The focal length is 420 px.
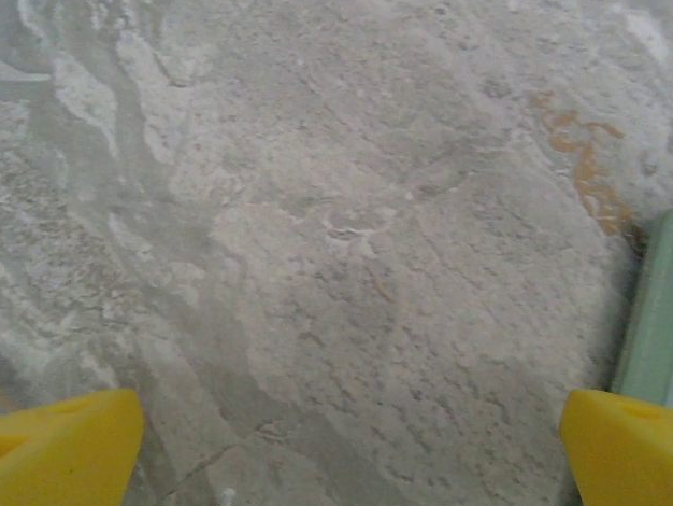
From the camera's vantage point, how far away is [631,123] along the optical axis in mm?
116

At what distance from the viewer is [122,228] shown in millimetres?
114

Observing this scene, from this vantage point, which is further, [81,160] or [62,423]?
[81,160]

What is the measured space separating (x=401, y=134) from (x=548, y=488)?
100 millimetres

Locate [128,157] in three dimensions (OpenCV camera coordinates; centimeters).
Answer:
(-5.7, -2.6, 11.6)

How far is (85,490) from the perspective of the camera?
7.6 centimetres

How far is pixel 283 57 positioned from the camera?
119 mm

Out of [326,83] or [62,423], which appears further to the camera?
[326,83]

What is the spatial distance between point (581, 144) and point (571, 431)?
7.6cm

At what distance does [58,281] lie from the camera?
11.2 cm

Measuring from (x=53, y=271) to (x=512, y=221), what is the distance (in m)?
0.12

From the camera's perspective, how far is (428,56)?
11.9cm

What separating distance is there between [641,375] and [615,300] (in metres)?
0.02

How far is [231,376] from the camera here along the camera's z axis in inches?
4.30

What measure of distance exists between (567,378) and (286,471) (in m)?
0.08

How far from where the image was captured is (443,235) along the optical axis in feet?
0.37

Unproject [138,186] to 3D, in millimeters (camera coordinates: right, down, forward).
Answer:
(-54, -18, 115)

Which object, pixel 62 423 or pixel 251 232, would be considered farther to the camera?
pixel 251 232

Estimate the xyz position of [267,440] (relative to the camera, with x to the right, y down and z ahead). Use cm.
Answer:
(-1.8, 4.8, 10.7)

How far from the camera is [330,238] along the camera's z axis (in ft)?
0.37
